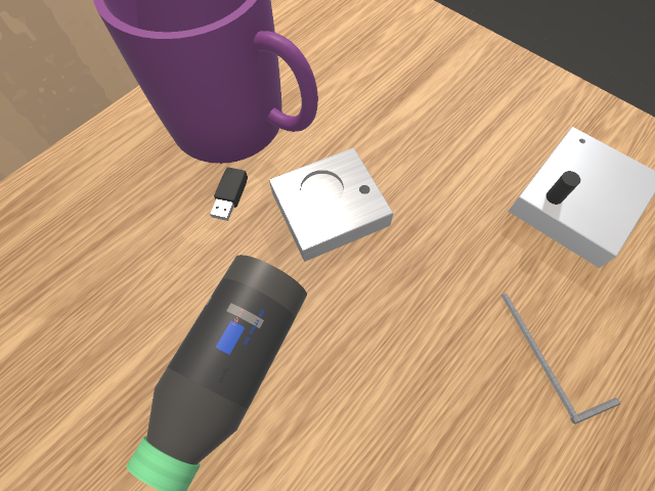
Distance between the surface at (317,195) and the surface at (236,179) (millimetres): 56
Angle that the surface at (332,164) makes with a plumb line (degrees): 90
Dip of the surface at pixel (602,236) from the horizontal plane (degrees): 0
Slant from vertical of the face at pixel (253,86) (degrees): 1
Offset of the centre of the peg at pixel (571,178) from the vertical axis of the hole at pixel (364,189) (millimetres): 117
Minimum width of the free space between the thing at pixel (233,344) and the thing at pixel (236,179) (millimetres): 41
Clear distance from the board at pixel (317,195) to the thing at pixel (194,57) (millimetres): 22
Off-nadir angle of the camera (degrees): 25
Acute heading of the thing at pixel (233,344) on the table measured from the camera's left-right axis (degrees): 64
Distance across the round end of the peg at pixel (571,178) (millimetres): 10
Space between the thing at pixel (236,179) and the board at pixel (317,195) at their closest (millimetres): 19
